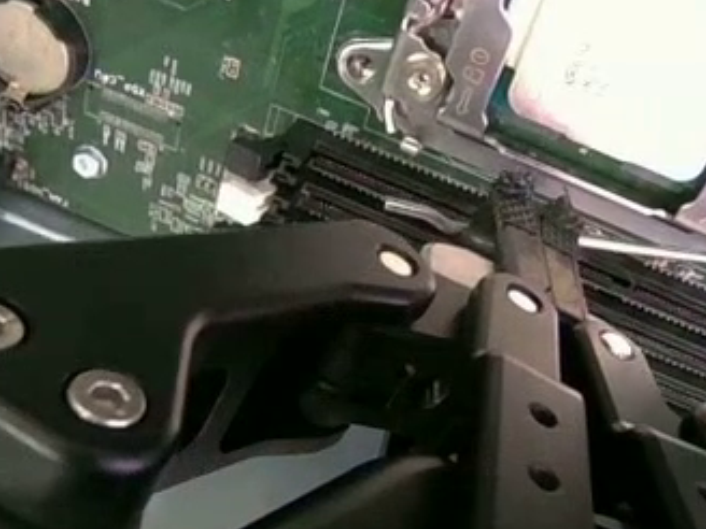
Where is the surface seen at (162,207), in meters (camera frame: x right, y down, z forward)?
(-0.043, -0.013, 0.201)

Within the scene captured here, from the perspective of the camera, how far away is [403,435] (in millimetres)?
107

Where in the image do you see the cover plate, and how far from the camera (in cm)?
[474, 63], 15.3 cm

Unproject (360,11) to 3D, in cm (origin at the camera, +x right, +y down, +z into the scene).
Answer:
(0.2, -4.7, 16.2)

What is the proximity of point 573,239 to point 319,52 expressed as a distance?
2.44 inches

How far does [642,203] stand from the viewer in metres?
0.159

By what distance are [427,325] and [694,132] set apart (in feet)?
0.231

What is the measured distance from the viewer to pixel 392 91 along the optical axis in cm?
16.4

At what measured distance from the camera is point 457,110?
0.522 ft

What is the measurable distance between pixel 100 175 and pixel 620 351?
0.129 metres

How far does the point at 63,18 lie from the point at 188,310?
0.376 ft

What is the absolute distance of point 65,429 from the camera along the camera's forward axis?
0.228 feet

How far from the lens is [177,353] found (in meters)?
0.082

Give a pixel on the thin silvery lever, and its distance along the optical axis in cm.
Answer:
(685,254), 16.5 cm

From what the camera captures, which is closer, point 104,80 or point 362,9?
point 362,9

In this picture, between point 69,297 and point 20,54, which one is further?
point 20,54

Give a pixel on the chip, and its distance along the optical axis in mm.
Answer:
[659, 3], 137 mm

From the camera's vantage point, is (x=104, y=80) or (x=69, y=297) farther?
(x=104, y=80)

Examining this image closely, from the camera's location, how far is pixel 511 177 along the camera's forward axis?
0.161 meters

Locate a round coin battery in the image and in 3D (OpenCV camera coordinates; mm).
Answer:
(31, 44), at (-64, -44, 181)

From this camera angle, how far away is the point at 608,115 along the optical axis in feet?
0.492
